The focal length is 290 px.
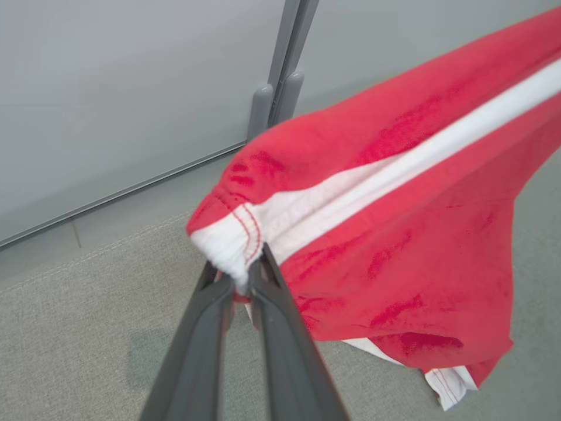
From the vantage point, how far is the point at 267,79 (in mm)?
485

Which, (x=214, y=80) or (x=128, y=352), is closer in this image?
(x=128, y=352)

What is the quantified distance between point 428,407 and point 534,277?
0.220 meters

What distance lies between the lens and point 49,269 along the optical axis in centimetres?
26.3

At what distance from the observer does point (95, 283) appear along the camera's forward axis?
0.885 feet

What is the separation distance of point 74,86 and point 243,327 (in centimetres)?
33.4

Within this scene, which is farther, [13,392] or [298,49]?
[298,49]

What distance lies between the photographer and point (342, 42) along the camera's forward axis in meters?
0.501

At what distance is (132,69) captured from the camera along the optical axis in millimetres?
329

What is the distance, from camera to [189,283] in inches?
11.19

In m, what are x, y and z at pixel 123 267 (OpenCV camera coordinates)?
(-0.162, 0.059, 0.281)

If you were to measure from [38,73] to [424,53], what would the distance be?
727mm

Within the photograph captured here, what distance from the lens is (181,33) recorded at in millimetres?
320

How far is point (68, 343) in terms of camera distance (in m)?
0.243

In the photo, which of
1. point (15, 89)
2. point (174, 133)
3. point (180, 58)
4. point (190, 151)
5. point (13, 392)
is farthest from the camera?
point (190, 151)

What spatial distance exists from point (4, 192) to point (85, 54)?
11.56 inches

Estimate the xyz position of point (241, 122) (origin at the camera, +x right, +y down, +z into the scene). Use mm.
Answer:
(-77, -173, 561)

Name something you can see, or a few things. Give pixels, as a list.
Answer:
- white cuff (223, 245)
